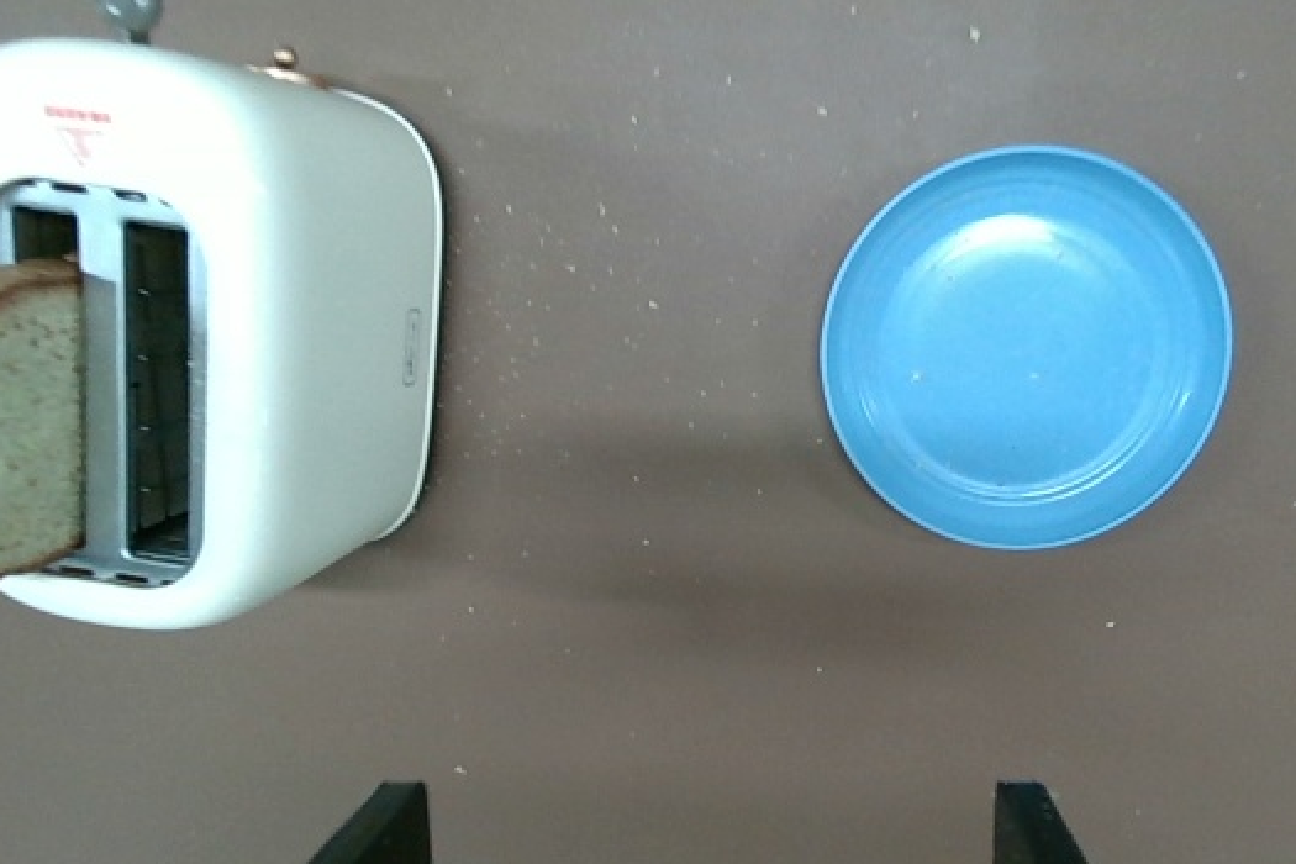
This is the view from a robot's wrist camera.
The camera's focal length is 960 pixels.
Query: In a right-to-left scan of the image, is the toaster met after or before the midpoint? Answer in JSON.
Result: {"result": "after"}
Query: If this photo were rotated 180 degrees, which side would the blue plate near (x=1028, y=324) be on, left or right? Answer in JSON.
Result: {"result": "left"}
Query: Suppose another picture is butted against this photo's right edge. Is the toaster nearer that shared border than the opposite edge? Answer in JSON.
Result: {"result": "no"}
